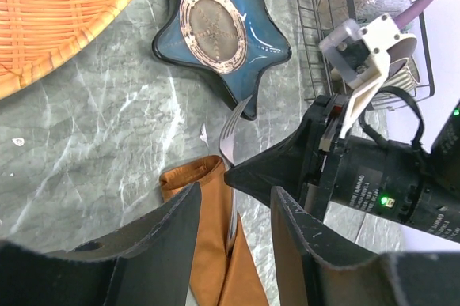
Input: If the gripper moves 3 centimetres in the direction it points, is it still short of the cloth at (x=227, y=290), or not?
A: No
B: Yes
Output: A: No
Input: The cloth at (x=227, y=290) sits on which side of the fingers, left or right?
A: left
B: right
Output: A: left
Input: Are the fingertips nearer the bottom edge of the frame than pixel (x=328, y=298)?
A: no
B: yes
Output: A: no
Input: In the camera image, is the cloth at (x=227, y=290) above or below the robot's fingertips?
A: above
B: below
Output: B: below
